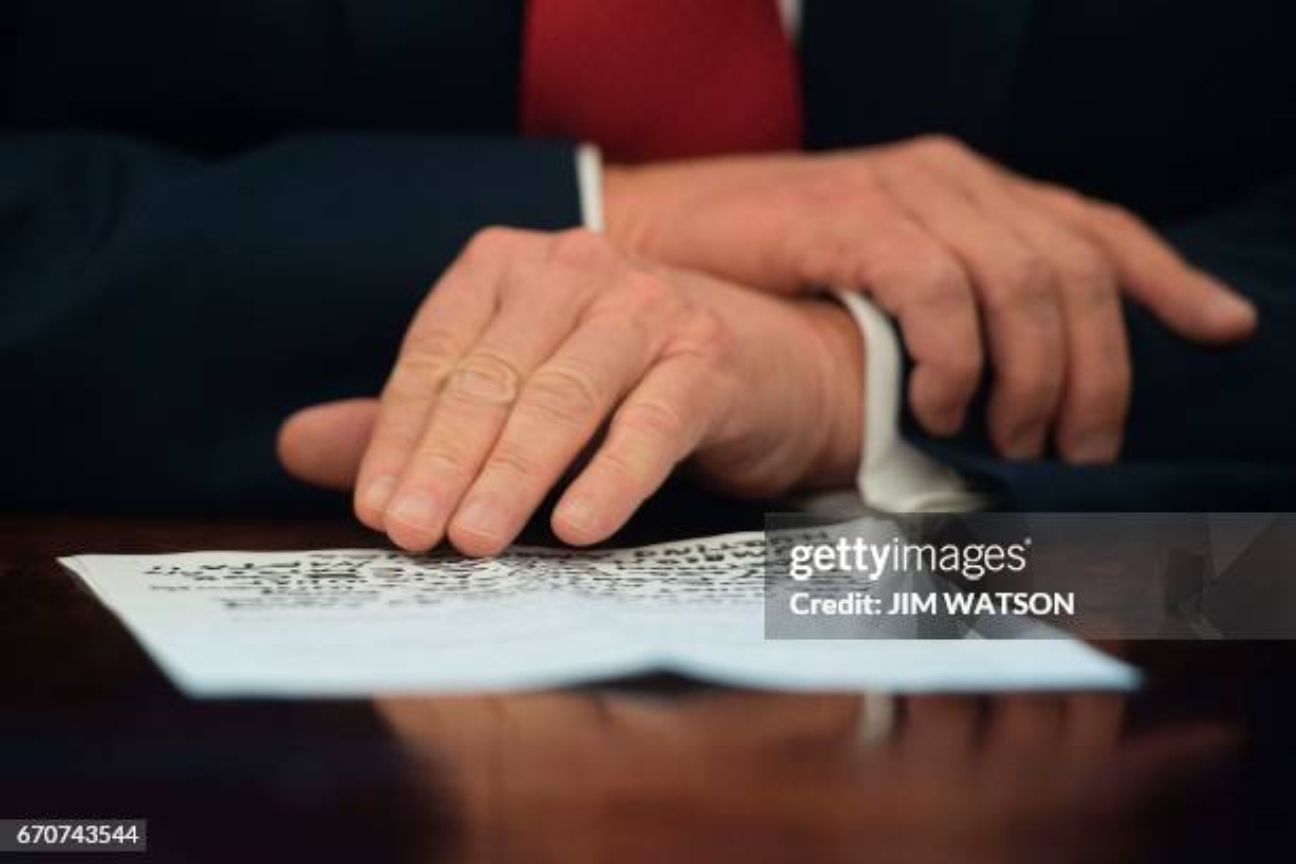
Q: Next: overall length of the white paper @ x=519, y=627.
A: about 26.6 centimeters
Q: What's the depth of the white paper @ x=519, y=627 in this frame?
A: about 62.9 centimeters
